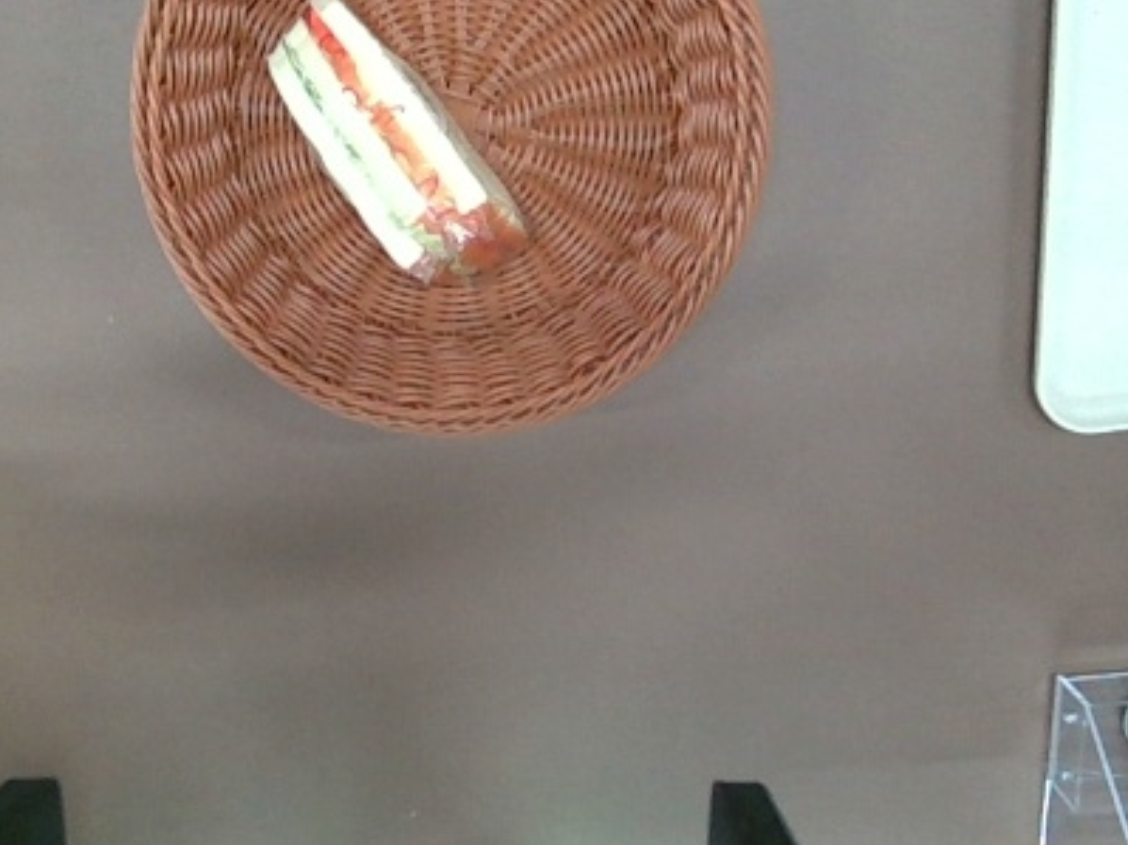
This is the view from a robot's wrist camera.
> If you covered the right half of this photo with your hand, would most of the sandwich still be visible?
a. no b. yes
b
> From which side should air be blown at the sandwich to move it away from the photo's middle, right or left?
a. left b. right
b
